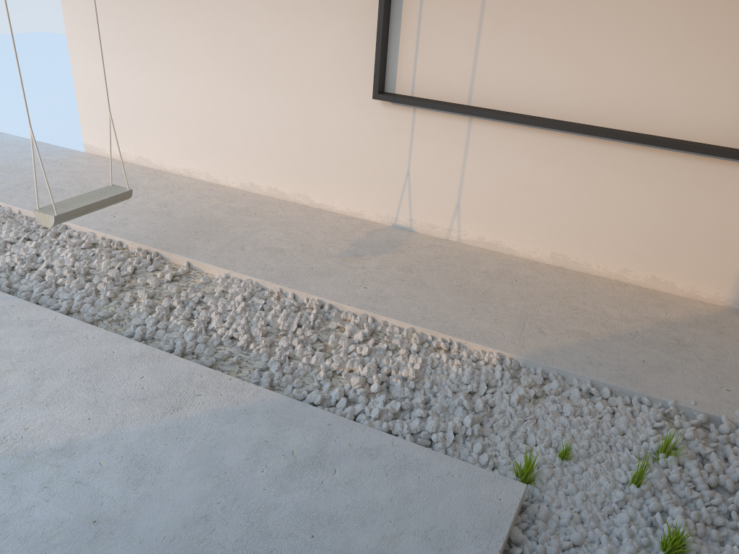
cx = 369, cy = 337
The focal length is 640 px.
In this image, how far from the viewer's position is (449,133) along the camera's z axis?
11.7 ft

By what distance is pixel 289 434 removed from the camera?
6.95ft

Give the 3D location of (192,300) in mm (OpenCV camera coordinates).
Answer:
(-848, -176, 3051)

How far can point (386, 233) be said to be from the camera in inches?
153

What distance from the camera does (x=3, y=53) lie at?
12551mm

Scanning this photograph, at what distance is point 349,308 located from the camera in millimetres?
3050

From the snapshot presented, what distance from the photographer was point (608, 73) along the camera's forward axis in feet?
10.1

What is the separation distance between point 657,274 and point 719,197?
487mm

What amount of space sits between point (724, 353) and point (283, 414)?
80.5 inches

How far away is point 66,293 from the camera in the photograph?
2995mm

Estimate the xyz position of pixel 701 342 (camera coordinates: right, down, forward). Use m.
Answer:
(1.55, 0.02, 2.98)

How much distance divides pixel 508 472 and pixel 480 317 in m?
1.05

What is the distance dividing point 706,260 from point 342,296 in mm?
1871

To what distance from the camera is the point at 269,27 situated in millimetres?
3767

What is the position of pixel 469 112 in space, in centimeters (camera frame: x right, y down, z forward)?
(53, -119, 336)

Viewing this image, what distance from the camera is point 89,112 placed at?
4693mm

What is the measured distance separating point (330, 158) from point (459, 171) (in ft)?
2.77

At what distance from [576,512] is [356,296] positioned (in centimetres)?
153

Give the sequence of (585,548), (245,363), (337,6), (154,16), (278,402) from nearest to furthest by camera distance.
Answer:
(585,548) → (278,402) → (245,363) → (337,6) → (154,16)

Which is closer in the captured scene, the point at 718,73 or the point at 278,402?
the point at 278,402

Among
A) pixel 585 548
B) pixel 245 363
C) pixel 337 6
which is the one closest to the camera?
pixel 585 548

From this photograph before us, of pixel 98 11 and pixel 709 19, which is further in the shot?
pixel 98 11

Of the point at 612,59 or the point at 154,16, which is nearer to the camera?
the point at 612,59
